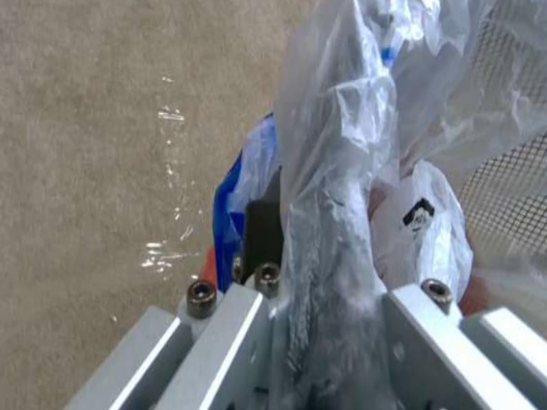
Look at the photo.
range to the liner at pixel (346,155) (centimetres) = 11
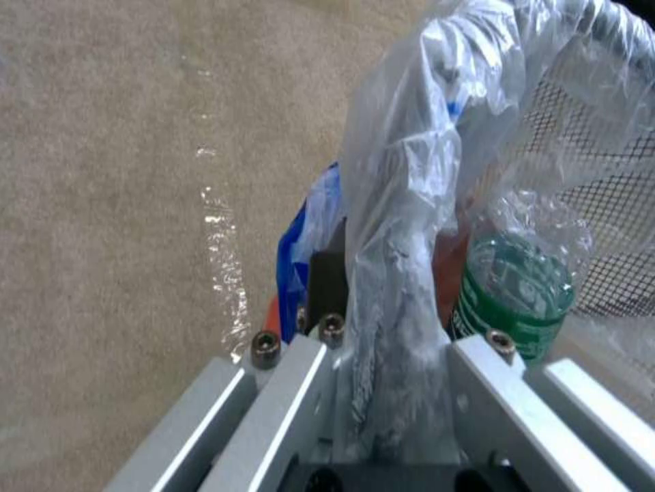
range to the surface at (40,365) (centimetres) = 35
